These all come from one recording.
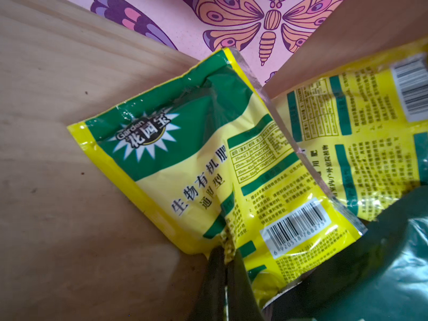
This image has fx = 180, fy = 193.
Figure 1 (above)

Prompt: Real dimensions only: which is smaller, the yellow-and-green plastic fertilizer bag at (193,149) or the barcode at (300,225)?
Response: The barcode.

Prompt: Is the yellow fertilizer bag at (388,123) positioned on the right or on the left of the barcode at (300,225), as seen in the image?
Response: Right.

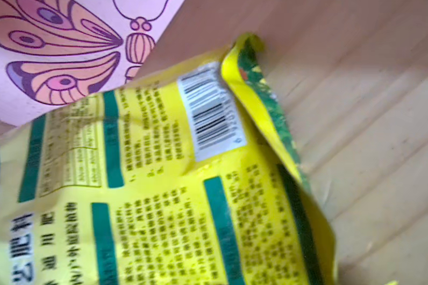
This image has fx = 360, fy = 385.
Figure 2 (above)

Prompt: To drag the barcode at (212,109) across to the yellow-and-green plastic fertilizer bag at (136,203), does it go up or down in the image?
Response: Down.

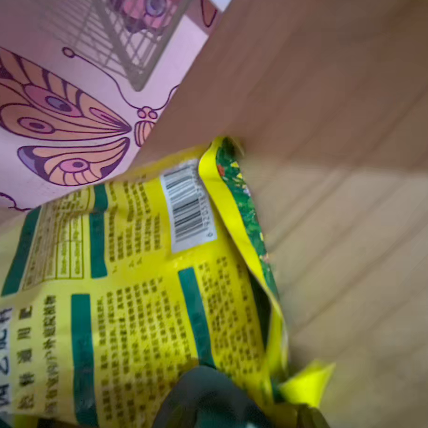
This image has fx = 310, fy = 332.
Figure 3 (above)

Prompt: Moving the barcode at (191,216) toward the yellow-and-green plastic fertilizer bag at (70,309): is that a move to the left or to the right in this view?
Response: Left.

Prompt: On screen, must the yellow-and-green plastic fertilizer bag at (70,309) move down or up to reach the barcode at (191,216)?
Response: Up.

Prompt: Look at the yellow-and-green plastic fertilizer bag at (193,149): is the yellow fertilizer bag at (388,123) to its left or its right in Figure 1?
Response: Right.

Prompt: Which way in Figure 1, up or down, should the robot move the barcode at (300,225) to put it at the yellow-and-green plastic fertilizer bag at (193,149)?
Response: Up.

